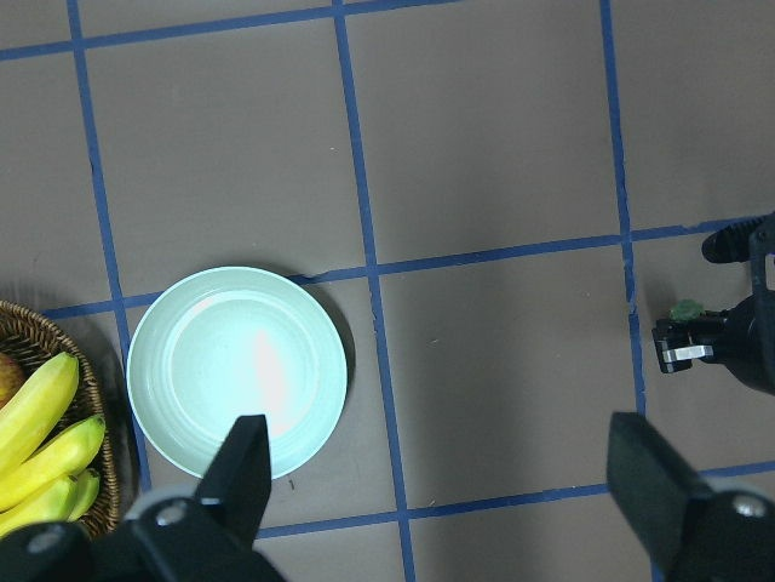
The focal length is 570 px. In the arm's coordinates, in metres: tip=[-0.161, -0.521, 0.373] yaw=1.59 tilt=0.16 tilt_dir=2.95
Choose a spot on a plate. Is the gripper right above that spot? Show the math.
Plate: at (235, 342)
Spot straight below the gripper: (406, 312)
Error right in the picture ~ -0.158 m
Error up in the picture ~ -0.025 m
Picture right, in the arm's axes = (cos(yaw), sin(yaw)) = (cos(1.59), sin(1.59)) = (-0.019, 1.000)
Picture up, in the arm's axes = (-sin(yaw), cos(yaw)) = (-1.000, -0.019)
Move = error right * picture right + error up * picture up = -0.158 * (-0.019, 1.000) + (-0.025) * (-1.000, -0.019) = (0.028, -0.158) m
Target = tip + move = (-0.161, -0.521) + (0.028, -0.158) = (-0.133, -0.679) m
Length of the move = sqrt(0.028**2 + (-0.158)**2) = 0.160 m
Lined up (within 0.02 m)? 0.160 >= 0.02, so no
